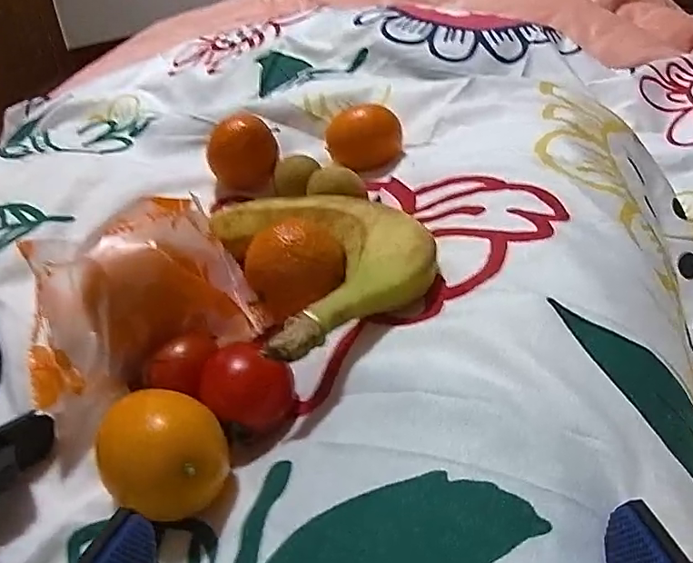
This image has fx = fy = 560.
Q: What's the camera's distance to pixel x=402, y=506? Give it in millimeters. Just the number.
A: 115
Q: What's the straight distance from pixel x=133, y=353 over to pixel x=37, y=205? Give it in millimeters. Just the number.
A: 136
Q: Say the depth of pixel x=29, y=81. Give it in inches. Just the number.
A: 128.6
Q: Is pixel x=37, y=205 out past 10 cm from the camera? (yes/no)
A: Yes.
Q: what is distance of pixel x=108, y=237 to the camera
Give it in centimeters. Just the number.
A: 18.3
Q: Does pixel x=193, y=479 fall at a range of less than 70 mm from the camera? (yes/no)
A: No.
